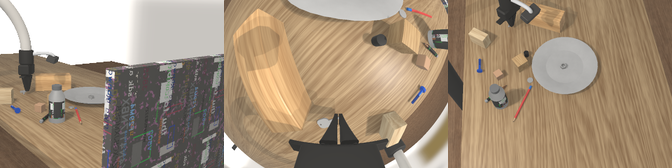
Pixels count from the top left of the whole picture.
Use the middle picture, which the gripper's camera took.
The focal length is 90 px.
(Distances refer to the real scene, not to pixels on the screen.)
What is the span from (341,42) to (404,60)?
0.131 meters

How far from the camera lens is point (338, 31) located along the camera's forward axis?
0.387 ft

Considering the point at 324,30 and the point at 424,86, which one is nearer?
the point at 324,30

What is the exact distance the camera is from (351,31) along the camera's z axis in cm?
11.9

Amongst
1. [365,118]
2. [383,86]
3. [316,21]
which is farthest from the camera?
[365,118]

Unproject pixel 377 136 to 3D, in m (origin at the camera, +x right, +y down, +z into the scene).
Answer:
(0.113, 0.143, 0.195)

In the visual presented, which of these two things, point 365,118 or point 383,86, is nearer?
point 383,86

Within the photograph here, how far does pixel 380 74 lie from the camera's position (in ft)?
0.464

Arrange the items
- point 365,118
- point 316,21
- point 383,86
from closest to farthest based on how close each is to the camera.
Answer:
point 316,21 < point 383,86 < point 365,118

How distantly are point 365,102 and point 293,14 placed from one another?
7.90 inches

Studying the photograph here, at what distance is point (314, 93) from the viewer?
0.147 metres

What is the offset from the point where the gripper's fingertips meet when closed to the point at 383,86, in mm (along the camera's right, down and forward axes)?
(84, -52, 1)

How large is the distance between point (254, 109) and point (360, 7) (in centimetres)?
31.7

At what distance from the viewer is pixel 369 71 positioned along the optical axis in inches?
5.49

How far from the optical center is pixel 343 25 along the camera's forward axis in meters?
0.115

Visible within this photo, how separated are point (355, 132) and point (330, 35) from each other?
203mm

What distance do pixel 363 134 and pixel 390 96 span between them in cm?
11.3

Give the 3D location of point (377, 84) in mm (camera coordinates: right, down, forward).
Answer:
(74, 1, 147)

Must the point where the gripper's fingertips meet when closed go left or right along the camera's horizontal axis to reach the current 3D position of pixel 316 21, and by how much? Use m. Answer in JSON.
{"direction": "left", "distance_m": 0.033}

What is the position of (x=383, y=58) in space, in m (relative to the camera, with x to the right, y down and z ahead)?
(0.082, -0.045, 0.133)

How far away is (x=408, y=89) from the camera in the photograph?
155mm

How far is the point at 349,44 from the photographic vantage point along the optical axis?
12.5 centimetres

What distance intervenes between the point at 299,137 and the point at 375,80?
0.720 feet

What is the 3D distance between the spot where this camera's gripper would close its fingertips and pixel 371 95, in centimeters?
7.0

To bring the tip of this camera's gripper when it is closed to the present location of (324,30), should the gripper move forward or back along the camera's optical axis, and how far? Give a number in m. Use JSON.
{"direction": "back", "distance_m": 0.031}

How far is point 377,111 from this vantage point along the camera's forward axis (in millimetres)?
166
